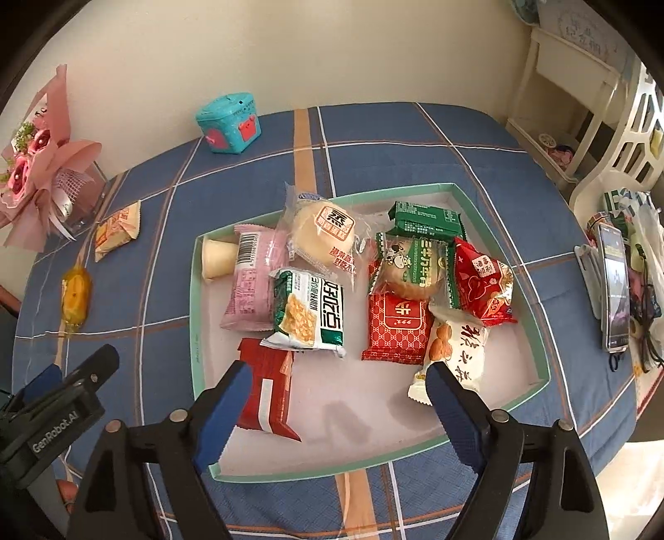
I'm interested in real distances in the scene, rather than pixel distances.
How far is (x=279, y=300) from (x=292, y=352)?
0.04 meters

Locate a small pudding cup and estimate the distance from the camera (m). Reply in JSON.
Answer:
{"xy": [216, 258], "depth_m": 0.216}

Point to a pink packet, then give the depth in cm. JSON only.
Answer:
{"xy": [253, 283], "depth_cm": 19.6}

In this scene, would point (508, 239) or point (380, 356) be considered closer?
point (380, 356)

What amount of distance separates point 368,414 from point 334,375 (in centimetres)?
4.2

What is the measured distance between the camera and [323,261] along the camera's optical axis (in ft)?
0.66

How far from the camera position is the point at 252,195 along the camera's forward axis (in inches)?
11.26

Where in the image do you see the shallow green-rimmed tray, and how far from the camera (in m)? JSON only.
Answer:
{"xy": [193, 299], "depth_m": 0.205}

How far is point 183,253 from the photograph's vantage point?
0.854ft

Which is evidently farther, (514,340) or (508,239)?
(508,239)

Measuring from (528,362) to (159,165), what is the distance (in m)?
0.63

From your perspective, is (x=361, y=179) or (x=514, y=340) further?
(x=361, y=179)

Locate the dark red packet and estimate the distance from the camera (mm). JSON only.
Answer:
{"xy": [266, 391], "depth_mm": 171}

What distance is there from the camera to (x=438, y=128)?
345 millimetres

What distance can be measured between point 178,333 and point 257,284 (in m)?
0.11

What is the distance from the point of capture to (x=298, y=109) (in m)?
0.39

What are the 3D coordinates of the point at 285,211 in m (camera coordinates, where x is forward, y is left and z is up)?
(0.210, 0.044, 0.070)

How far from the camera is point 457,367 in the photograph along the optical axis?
170 millimetres

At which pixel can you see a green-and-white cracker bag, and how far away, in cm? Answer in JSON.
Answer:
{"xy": [309, 310], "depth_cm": 18.0}

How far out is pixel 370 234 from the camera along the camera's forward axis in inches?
8.72

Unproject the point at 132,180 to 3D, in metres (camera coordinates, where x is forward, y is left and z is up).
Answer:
(0.356, 0.415, 0.228)

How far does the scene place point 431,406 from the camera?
7.14 inches
